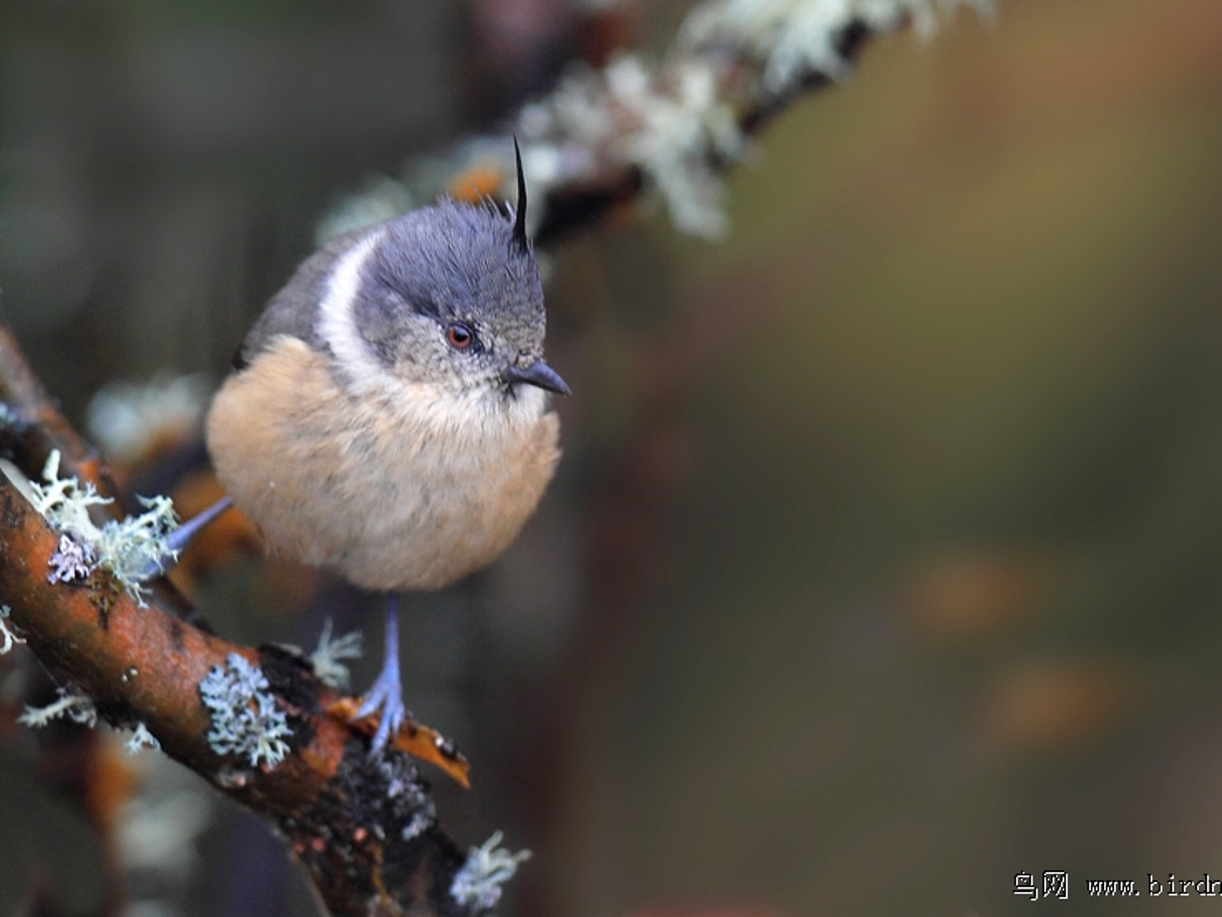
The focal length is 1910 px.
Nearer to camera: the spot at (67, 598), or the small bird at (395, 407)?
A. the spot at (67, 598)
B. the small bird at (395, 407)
A
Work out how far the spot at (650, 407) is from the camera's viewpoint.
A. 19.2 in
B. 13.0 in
B
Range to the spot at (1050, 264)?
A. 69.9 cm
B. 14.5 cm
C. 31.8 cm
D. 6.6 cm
C
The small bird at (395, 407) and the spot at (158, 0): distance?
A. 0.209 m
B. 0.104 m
B
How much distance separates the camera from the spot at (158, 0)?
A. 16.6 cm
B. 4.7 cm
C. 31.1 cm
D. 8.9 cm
C
